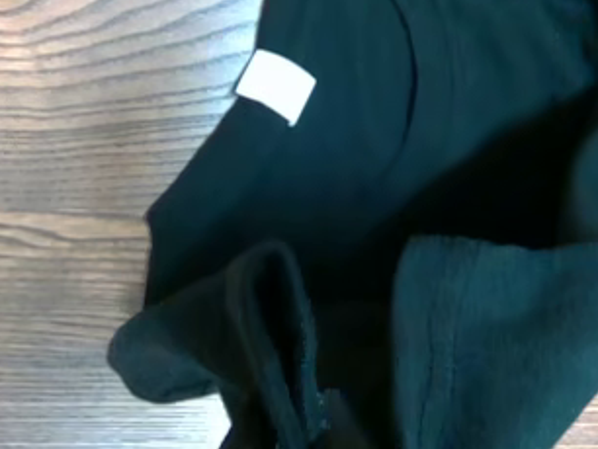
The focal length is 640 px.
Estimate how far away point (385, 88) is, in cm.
32.5
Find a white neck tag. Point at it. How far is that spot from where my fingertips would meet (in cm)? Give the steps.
Where the fingertips would meet: at (297, 413), depth ≈ 9.5 cm
White neck tag: at (276, 82), depth ≈ 31.8 cm
Forward = object depth - fingertip depth = 31.8 - 9.5 = 22.3 cm
Right of the fingertips ≈ -1.2 cm
Down from the fingertips ≈ -8.7 cm
Total distance = √(forward² + right² + down²) = √(22.3² + (-1.2)² + (-8.7)²) = 24.0 cm
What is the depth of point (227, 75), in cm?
32.1
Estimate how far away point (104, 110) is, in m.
0.315
